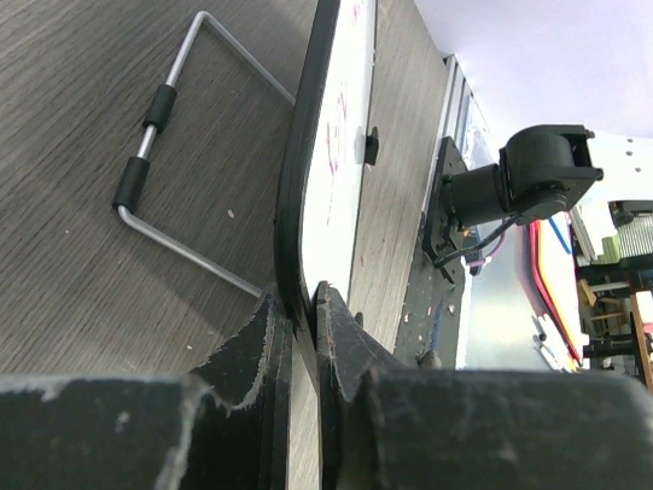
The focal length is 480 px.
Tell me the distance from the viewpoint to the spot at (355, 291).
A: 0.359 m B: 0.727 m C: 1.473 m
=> A
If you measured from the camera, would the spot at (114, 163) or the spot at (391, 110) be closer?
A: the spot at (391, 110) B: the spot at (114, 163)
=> B
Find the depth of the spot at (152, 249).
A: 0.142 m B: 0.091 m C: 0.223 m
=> C
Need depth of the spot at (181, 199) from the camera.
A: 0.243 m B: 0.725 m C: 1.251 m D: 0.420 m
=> A
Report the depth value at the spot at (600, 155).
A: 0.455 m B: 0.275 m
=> A
